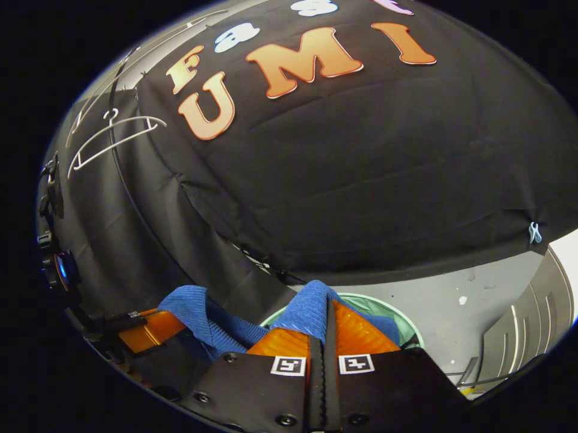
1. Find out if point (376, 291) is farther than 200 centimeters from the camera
no
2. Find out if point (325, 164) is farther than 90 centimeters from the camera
no
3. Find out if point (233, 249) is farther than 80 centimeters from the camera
yes
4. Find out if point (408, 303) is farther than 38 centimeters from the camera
yes
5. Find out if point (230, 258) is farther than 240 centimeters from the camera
no
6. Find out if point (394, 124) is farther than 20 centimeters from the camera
yes
